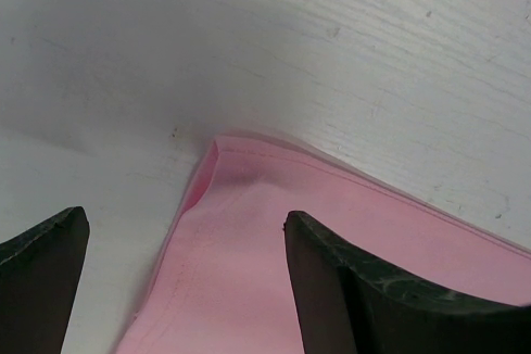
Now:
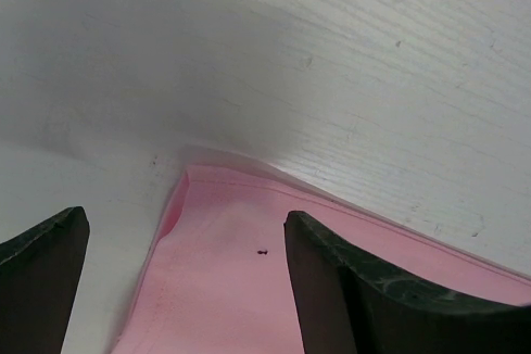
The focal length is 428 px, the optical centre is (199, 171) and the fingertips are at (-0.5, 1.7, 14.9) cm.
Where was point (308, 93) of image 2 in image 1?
[334, 65]
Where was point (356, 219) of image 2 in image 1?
[381, 195]
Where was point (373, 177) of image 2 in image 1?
[396, 154]
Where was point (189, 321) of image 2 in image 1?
[209, 299]
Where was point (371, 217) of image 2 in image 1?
[396, 194]
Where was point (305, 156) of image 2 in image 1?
[328, 131]
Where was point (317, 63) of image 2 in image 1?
[344, 33]
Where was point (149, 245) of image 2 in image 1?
[172, 219]
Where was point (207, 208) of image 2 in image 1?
[235, 180]
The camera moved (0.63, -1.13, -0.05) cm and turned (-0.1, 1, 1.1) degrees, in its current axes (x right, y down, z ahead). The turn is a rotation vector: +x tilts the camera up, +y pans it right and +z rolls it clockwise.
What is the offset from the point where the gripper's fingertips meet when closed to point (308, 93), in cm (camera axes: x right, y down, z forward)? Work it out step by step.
Same point in image 1: (334, 65)
Lens distortion: small
With the camera's turn undone = (334, 65) rotated by (0.1, -1, -1.1) degrees = (324, 62)
Shift in y = 62 - 93 = -31 px
Pixels from centre = 62 - 171 = -109 px
Depth = (focal length * move down - pixels from centre * move ahead) / shift = (428 * (-1.13) - (-109) * (-0.05)) / (-31) = (-483.64 - 5.45) / (-31) = -489.09 / (-31) = 15.8 cm
Right of the camera = (x - centre x) * depth / focal length = (308 - 199) * 15.8 / 428 = 4.0 cm
Down from the camera = (y - centre y) * depth / focal length = (93 - 171) * 15.8 / 428 = -2.9 cm
From the fingertips = (right, down, depth) - fingertips = (4.0, -2.9, 15.8) - (-0.5, 1.7, 14.9) = (4.5, -4.6, 0.9) cm
Between the fingers? no
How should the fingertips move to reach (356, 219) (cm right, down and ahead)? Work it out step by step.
Same point in image 1: (381, 195)
Lens distortion: small
With the camera's turn undone = (381, 195) rotated by (0.1, -1, -1.1) degrees = (373, 191)
Shift in y = 191 - 219 = -28 px
Pixels from centre = 191 - 171 = 20 px
Depth = (focal length * move down - pixels from centre * move ahead) / shift = (428 * (-1.13) - 20 * (-0.05)) / (-28) = (-483.64 - (-1)) / (-28) = -482.64 / (-28) = 17.2 cm
Right of the camera = (x - centre x) * depth / focal length = (356 - 199) * 17.2 / 428 = 6.3 cm
Down from the camera = (y - centre y) * depth / focal length = (219 - 171) * 17.2 / 428 = 1.9 cm
From the fingertips = (right, down, depth) - fingertips = (6.3, 1.9, 17.2) - (-0.5, 1.7, 14.9) = (6.8, 0.2, 2.3) cm
Between the fingers? no
